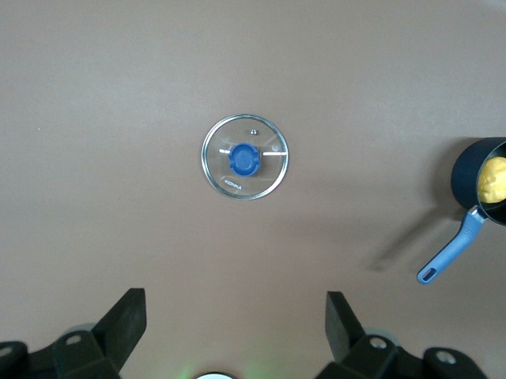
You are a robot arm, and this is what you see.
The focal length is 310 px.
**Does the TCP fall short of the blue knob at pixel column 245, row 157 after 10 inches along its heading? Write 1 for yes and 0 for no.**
1

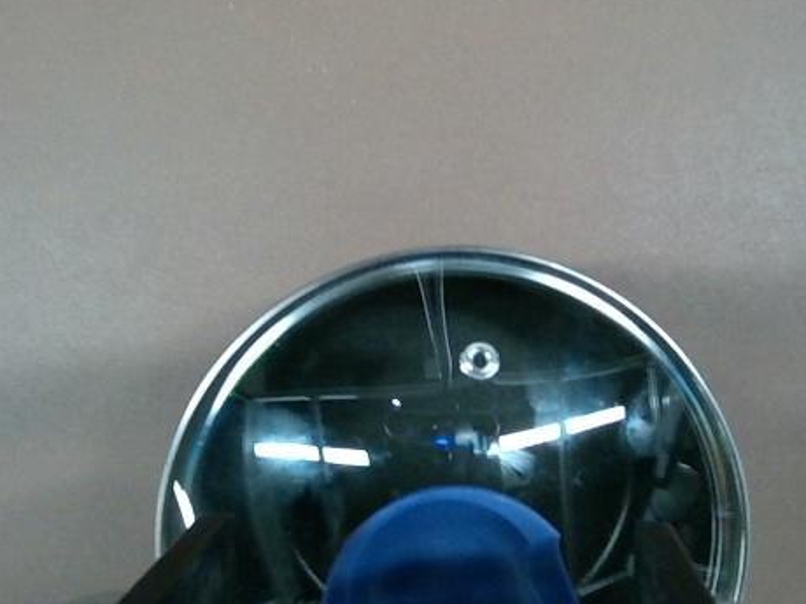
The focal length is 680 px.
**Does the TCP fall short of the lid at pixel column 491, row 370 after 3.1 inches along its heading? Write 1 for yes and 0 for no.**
0

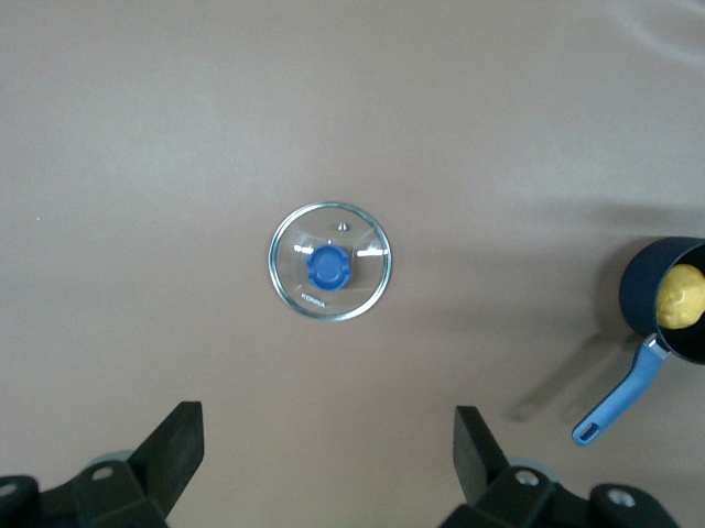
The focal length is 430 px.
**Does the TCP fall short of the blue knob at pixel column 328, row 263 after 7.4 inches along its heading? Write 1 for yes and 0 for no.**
1

